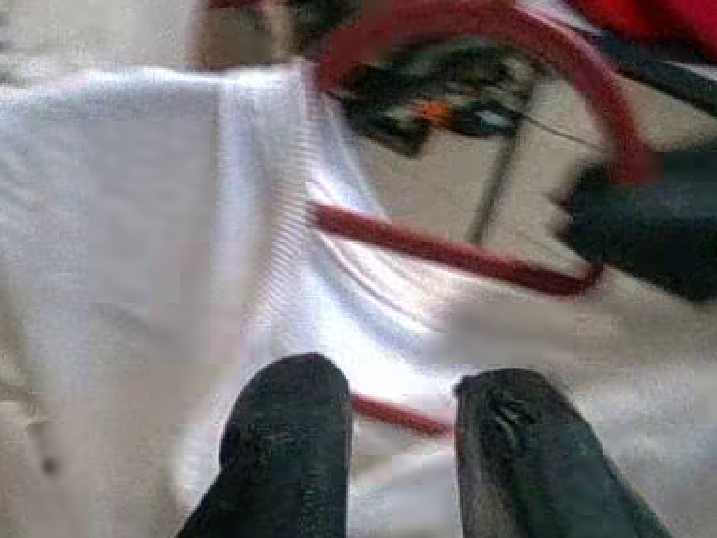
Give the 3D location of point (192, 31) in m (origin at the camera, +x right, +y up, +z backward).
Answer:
(-0.131, 0.185, -0.616)

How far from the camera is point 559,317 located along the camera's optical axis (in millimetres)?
212

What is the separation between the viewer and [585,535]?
0.064 m

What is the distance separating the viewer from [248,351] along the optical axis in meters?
0.225

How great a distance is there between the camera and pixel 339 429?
0.264ft

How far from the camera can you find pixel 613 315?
19.8cm

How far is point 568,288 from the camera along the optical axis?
0.205m

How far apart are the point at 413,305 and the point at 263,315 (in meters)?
0.045

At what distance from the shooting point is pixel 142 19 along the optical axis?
24.03 inches

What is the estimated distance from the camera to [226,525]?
0.067m

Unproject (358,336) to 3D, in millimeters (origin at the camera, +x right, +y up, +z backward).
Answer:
(0, -20, -228)

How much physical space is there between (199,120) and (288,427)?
0.139 m

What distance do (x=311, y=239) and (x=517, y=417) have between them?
0.434ft

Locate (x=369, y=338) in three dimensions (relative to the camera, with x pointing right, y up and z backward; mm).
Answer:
(3, -21, -229)

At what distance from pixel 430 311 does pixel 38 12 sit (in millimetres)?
498

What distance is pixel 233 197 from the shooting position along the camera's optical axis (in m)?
0.206

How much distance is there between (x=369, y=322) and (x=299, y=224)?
0.139 ft
